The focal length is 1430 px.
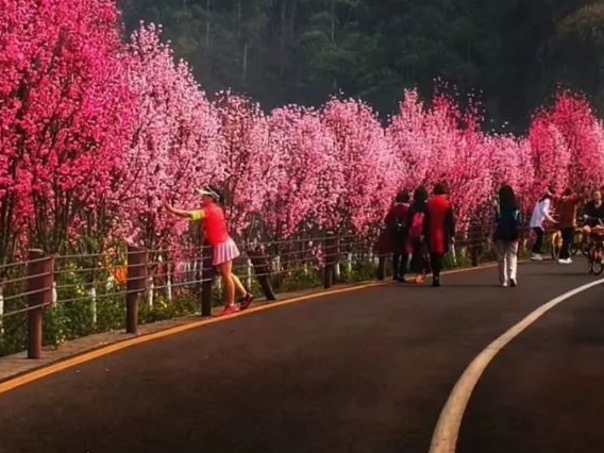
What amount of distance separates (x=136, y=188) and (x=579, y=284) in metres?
8.69

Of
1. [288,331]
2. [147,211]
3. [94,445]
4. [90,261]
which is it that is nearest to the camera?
[94,445]

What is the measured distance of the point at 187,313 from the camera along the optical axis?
21.8m

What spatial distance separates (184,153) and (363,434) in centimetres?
1892

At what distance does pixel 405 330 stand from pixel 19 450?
357 inches

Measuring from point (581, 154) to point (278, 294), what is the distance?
38923mm

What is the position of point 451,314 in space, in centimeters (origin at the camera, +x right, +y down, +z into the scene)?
(213, 125, 2033)

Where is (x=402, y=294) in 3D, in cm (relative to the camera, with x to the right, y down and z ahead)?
(176, 118, 2501)

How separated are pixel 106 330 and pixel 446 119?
34412 mm

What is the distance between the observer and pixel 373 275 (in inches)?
1344

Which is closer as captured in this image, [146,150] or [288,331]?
[288,331]

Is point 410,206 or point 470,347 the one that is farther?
point 410,206

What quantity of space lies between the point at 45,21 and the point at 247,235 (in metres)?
17.3

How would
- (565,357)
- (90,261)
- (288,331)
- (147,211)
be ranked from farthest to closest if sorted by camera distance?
(147,211) → (90,261) → (288,331) → (565,357)

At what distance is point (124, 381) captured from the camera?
41.8 feet

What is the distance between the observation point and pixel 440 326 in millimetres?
18259

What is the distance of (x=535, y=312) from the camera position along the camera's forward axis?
20704mm

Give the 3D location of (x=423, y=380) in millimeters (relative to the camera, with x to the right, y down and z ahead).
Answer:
(1100, 1388, 12897)

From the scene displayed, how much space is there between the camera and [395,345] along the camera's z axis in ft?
52.4

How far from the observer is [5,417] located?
10.7m

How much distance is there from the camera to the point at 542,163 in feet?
196

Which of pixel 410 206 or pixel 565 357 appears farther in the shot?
pixel 410 206

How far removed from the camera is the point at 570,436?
9.94 meters
